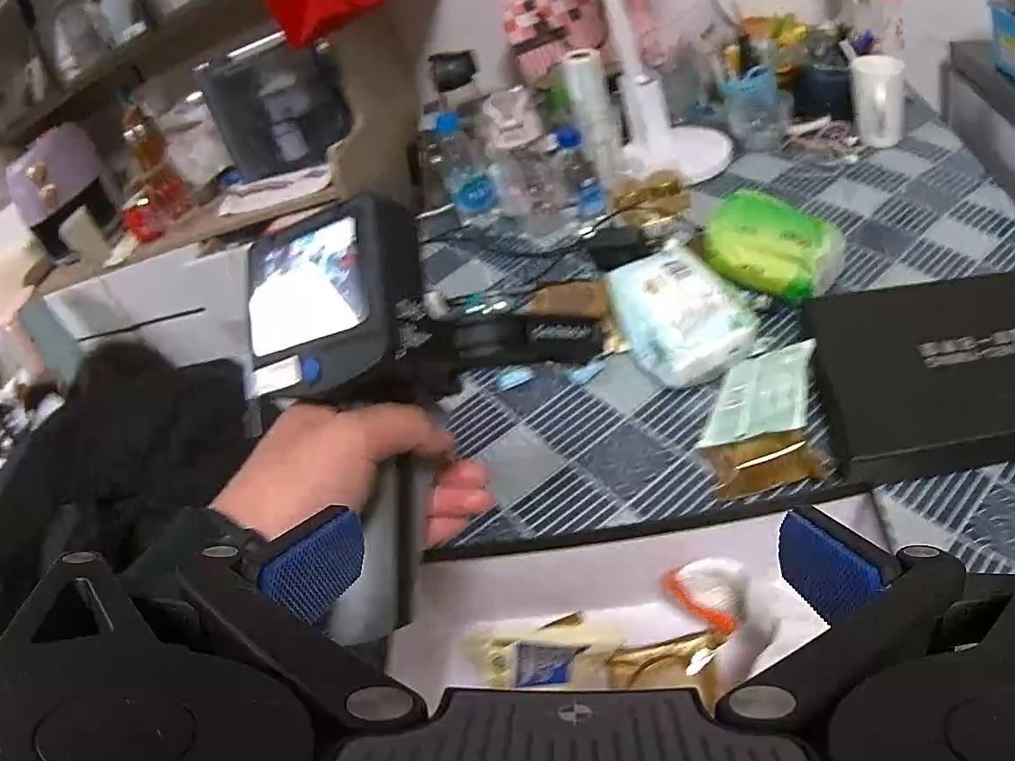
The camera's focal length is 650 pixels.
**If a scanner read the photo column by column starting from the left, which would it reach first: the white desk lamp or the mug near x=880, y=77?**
the white desk lamp

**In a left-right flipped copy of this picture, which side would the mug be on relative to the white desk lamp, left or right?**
left

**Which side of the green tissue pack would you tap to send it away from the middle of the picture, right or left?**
left

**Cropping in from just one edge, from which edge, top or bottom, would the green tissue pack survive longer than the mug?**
top

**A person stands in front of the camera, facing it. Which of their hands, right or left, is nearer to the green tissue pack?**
left

